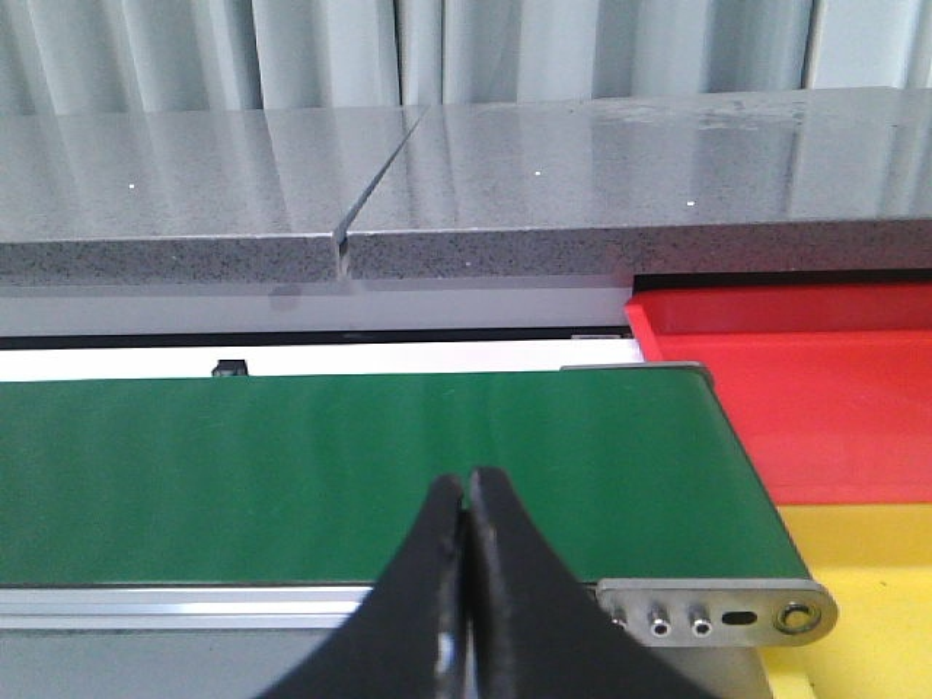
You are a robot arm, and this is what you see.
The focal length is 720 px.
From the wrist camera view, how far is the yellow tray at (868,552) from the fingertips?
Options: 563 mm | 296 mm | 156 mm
296 mm
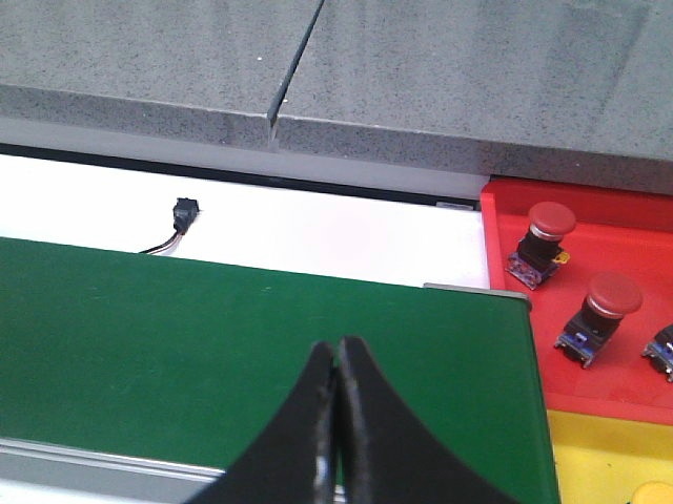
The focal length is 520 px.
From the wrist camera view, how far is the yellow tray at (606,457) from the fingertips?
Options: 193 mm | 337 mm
337 mm
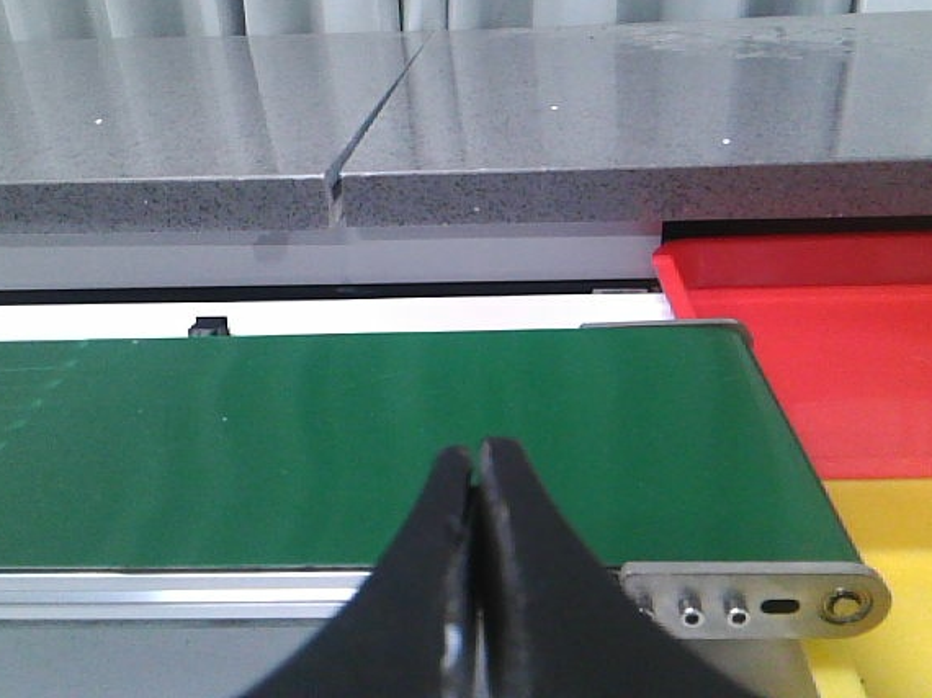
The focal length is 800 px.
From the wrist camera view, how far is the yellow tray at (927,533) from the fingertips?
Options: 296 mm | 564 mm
296 mm
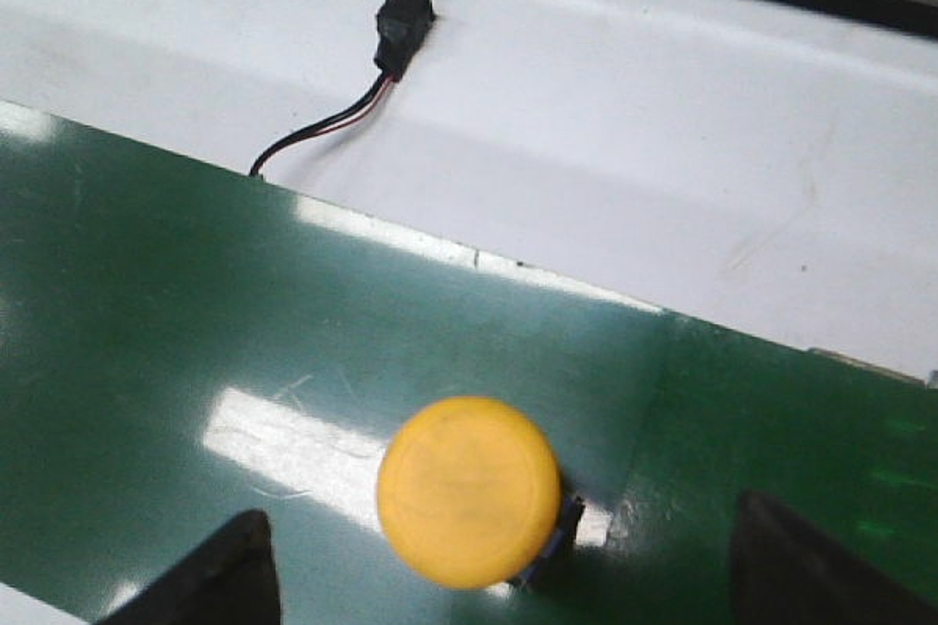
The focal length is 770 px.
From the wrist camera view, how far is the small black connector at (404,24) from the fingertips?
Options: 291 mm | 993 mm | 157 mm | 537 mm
291 mm
